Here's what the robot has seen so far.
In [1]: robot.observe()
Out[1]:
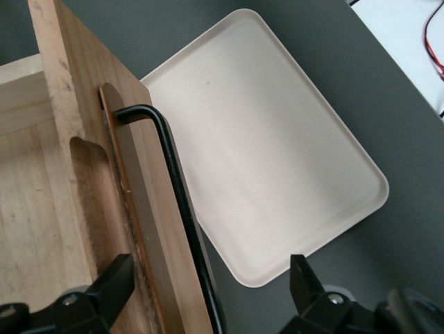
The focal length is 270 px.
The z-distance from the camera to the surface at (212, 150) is 17.1 in.
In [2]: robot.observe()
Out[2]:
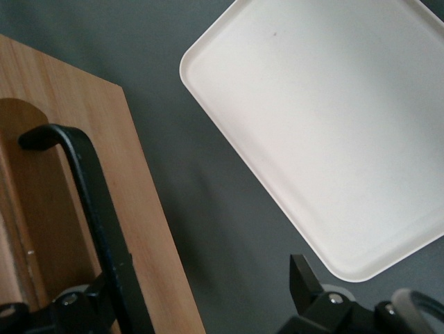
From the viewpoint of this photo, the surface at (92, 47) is 17.6 in away.
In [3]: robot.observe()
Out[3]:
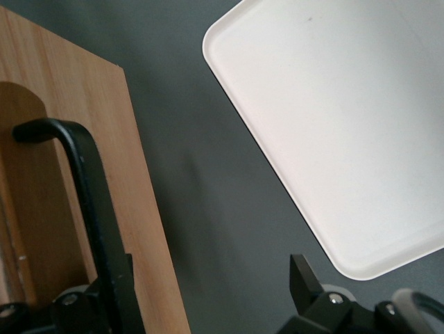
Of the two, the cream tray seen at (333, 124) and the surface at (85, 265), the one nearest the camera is the surface at (85, 265).
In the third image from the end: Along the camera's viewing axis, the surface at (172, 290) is 6.8 in out.
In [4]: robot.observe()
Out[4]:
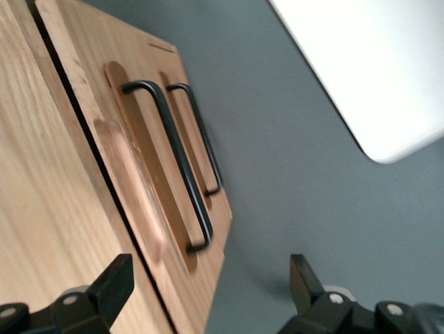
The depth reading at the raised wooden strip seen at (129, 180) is 7.9 in.
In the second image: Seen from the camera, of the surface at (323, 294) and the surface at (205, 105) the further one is the surface at (205, 105).
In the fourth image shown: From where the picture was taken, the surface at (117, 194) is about 7.7 in away.
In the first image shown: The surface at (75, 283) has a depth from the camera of 9.0 in.
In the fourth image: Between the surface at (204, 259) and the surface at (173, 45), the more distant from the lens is the surface at (173, 45).
